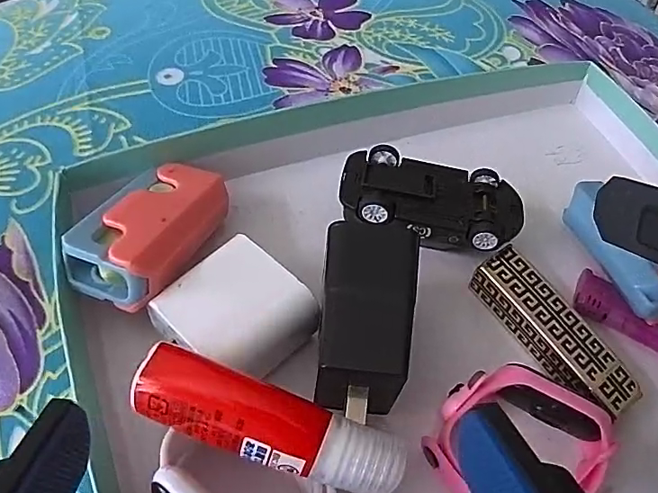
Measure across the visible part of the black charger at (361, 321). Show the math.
True size ~ 2.7 cm
Endpoints: (322, 318), (412, 325)
Size in the image = sqrt((412 - 322)**2 + (325 - 318)**2) = 90 px
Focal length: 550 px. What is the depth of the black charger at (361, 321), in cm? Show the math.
Depth = focal length * true size / size in the image = 550 * 2.7 / 90 = 16.5 cm
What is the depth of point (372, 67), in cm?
29.7
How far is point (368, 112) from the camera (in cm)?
24.6
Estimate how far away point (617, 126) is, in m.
0.261
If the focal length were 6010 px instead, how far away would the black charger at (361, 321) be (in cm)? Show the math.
Depth = focal length * true size / size in the image = 6010 * 2.7 / 90 = 180.3 cm
